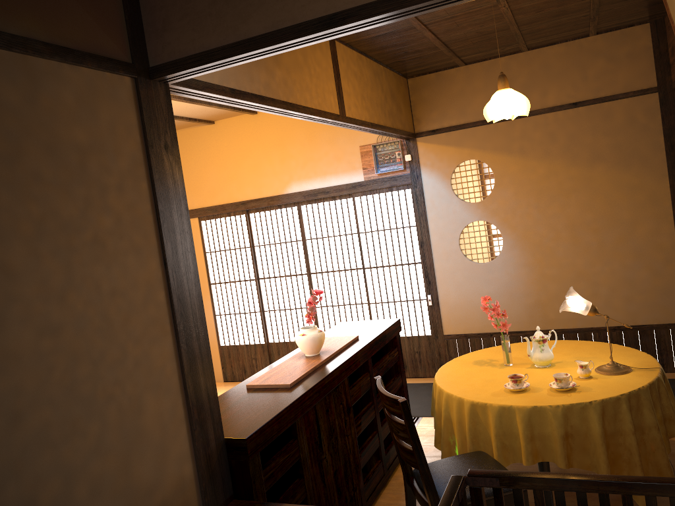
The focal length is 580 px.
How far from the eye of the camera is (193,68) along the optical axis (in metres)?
2.19

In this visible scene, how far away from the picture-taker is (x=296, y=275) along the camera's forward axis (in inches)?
258

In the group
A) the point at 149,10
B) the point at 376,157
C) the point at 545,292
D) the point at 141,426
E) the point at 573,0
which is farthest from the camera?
the point at 376,157

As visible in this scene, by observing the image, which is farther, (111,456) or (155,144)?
(155,144)

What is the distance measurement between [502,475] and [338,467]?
1.52m

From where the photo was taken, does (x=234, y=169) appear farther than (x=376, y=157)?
Yes

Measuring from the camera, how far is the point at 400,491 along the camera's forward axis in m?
3.75

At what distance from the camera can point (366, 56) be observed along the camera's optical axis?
4.70 m

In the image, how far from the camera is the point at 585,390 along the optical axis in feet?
10.3

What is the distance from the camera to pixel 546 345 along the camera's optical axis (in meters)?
3.60

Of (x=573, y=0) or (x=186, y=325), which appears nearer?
(x=186, y=325)

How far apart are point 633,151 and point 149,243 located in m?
4.46

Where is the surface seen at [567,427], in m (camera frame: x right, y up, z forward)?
(1.17, -0.97, 2.97)

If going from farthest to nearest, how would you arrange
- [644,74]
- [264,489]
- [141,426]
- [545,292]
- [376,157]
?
1. [376,157]
2. [545,292]
3. [644,74]
4. [264,489]
5. [141,426]

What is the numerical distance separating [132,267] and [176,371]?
1.46 ft

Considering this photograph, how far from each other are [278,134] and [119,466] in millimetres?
4879

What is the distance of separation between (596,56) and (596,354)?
281 centimetres

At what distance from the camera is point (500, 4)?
388cm

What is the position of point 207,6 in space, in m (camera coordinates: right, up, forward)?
(-0.48, 0.84, 2.14)

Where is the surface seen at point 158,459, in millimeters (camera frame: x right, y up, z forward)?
(-638, -796, 2081)

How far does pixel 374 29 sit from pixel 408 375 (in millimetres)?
3595

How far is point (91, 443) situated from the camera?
183 centimetres

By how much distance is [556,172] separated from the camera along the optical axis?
5358 mm
